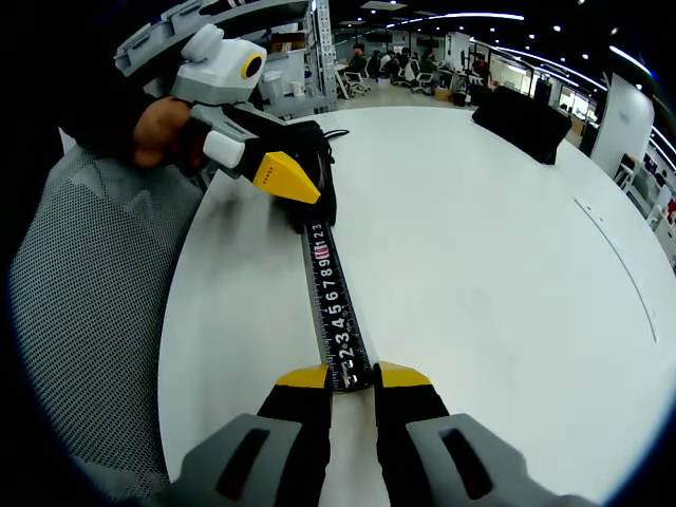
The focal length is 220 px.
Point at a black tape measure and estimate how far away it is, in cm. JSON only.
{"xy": [341, 343], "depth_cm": 12.4}
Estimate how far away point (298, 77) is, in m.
0.853
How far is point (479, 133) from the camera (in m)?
0.359
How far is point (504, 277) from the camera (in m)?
0.153
